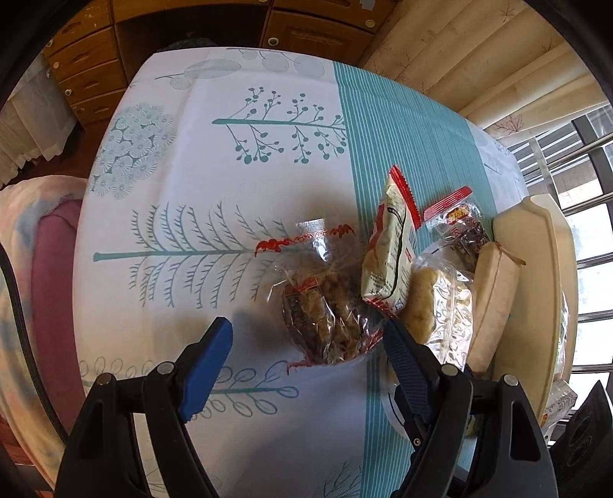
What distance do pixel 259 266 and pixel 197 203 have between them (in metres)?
0.056

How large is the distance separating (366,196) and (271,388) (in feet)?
0.490

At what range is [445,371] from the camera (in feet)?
0.226

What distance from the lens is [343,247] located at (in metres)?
0.134

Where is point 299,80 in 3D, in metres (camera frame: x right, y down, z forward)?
(-0.005, -0.169, 0.175)

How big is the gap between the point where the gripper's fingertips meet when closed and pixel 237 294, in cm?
4.2

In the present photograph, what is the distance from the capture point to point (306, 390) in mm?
134

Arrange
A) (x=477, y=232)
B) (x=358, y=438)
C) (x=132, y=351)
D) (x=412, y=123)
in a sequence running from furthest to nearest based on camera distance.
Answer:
(x=412, y=123)
(x=477, y=232)
(x=358, y=438)
(x=132, y=351)

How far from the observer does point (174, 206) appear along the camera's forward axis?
0.129m

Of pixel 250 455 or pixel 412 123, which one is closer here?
pixel 250 455

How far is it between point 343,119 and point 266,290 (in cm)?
15.8

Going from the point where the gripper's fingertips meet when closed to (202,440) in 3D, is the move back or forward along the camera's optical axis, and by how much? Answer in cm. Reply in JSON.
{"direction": "back", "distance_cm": 2.2}

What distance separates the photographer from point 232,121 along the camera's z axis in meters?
0.149

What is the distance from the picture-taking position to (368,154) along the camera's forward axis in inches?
7.05

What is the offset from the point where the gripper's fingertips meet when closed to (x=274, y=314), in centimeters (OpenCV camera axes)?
(-1.8, -0.2, 0.7)

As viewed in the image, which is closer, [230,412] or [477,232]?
[230,412]

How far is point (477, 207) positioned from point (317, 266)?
0.640ft

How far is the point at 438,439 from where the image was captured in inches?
1.67

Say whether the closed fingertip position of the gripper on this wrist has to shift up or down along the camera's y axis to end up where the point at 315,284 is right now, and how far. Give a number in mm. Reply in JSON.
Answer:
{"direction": "up", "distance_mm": 22}

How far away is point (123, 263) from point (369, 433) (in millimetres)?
211

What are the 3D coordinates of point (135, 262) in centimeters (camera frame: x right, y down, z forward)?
(-10.4, 0.2, 11.7)

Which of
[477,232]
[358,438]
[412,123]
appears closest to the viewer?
[358,438]

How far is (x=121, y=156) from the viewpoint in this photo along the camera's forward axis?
0.121 meters

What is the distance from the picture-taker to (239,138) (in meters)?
0.149

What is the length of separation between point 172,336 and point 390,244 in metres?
0.133

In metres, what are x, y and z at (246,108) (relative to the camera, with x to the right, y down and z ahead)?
(-0.046, -0.120, 0.155)
